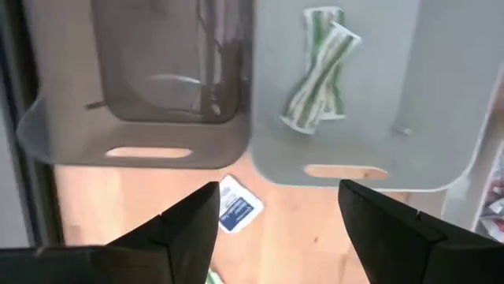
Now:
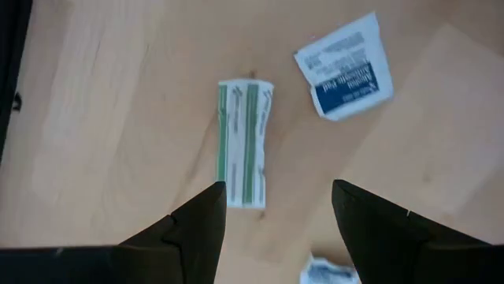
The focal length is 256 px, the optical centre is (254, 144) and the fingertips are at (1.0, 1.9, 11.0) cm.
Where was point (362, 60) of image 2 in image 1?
[236, 197]
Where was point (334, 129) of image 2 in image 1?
[237, 236]
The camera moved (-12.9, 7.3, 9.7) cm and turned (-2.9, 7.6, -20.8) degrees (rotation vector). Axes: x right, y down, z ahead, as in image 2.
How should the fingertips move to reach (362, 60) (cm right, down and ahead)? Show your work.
Match in image 1: (236, 197)
Lens distortion: small
With the camera's turn undone = (236, 197) rotated by (2.9, -7.6, 20.8) degrees = (187, 169)
Shift in x = 187 - 362 = -175 px
Pixels from centre = 187 - 254 = -67 px
Depth = (focal length * move right - pixels from centre * move ahead) / shift = (256 * (-12.9) - (-67) * 9.7) / (-175) = (-3302.4 - (-649.9)) / (-175) = -2652.5 / (-175) = 15.2 cm
Right of the camera = (x - centre x) * depth / focal length = (362 - 254) * 15.2 / 256 = 6.4 cm
Down from the camera = (y - centre y) * depth / focal length = (60 - 144) * 15.2 / 256 = -5.0 cm
Offset = (right, down, depth) - fingertips = (6.4, -5.0, 15.2) - (1.0, 1.9, 11.0) = (5.4, -6.9, 4.2) cm
Between the fingers? no
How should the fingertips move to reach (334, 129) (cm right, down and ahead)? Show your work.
Match in image 1: (237, 236)
Lens distortion: small
With the camera's turn undone = (237, 236) rotated by (2.9, -7.6, 20.8) degrees = (174, 206)
Shift in x = 174 - 334 = -160 px
Pixels from centre = 174 - 254 = -80 px
Depth = (focal length * move right - pixels from centre * move ahead) / shift = (256 * (-12.9) - (-80) * 9.7) / (-160) = (-3302.4 - (-776)) / (-160) = -2526.4 / (-160) = 15.8 cm
Right of the camera = (x - centre x) * depth / focal length = (334 - 254) * 15.8 / 256 = 4.9 cm
Down from the camera = (y - centre y) * depth / focal length = (129 - 144) * 15.8 / 256 = -0.9 cm
Offset = (right, down, depth) - fingertips = (4.9, -0.9, 15.8) - (1.0, 1.9, 11.0) = (3.9, -2.8, 4.8) cm
Between the fingers? no
